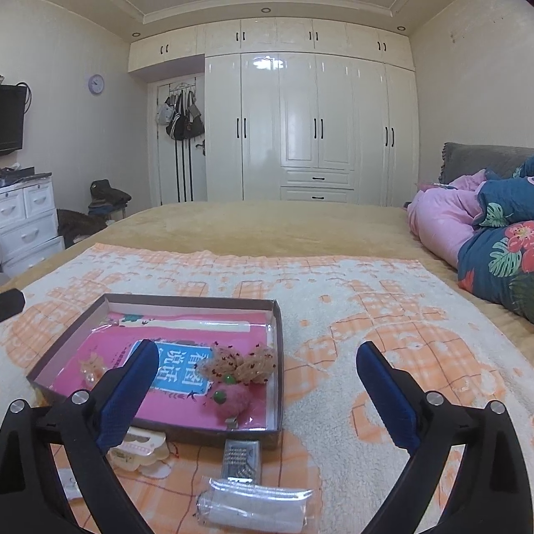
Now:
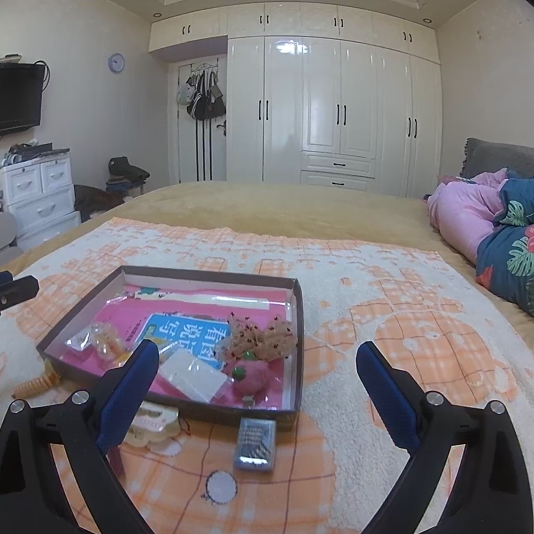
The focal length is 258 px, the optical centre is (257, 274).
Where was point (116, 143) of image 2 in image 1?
[97, 166]
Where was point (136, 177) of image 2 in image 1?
[117, 200]
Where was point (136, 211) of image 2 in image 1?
[117, 236]
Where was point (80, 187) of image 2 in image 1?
[63, 211]
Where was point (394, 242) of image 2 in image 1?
[374, 254]
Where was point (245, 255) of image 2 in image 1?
[225, 278]
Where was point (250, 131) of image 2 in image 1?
[229, 149]
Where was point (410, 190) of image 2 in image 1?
[390, 200]
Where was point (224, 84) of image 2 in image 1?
[202, 103]
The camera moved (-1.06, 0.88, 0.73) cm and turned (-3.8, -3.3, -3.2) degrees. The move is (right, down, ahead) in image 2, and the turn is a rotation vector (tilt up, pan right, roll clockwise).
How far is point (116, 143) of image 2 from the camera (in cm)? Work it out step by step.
Same point in image 1: (97, 166)
Lens distortion: too large to triangulate
Estimated depth ~ 205.7 cm
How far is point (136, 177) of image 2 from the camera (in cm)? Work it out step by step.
Same point in image 1: (117, 200)
Lens distortion: too large to triangulate
Estimated depth ~ 210.6 cm
